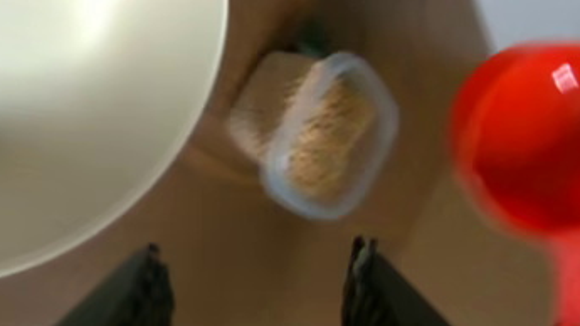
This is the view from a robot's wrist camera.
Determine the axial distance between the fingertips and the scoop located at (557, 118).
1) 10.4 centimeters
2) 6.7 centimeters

1) 10.4 centimeters

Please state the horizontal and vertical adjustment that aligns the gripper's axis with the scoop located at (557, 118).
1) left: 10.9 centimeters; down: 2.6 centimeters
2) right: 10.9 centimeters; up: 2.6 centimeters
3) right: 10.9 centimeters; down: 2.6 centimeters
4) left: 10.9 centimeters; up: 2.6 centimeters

3) right: 10.9 centimeters; down: 2.6 centimeters

